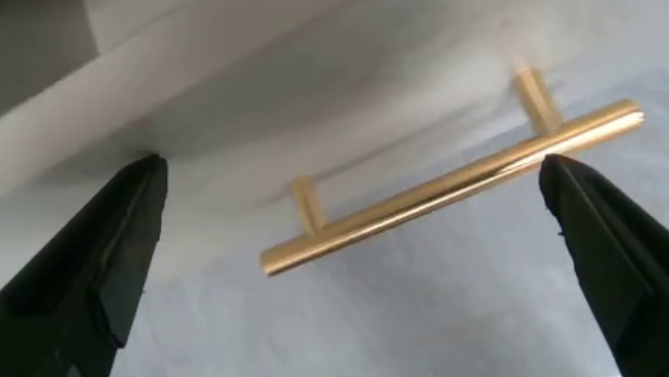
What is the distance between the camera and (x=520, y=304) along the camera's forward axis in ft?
1.859

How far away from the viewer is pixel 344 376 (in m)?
0.623

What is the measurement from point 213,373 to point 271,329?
0.111m

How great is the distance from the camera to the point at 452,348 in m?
0.589

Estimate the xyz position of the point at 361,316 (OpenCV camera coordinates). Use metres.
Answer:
(0.032, 0.158, 0.616)

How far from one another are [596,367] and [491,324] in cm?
11.5

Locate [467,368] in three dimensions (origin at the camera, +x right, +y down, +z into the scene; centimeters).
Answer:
(15.5, 21.0, 58.6)

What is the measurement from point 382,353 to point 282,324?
0.135 m

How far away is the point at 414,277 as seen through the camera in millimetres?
597

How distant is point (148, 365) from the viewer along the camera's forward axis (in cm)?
71.6

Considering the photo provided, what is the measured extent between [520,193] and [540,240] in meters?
0.056

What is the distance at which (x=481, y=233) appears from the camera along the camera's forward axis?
573 millimetres

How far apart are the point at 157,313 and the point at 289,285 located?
0.214 meters

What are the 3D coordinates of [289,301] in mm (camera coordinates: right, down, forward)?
(-59, 147, 646)

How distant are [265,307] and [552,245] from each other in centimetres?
36.0

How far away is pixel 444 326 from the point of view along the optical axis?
1.932 feet

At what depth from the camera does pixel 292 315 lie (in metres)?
0.644

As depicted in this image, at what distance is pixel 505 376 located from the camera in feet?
1.892
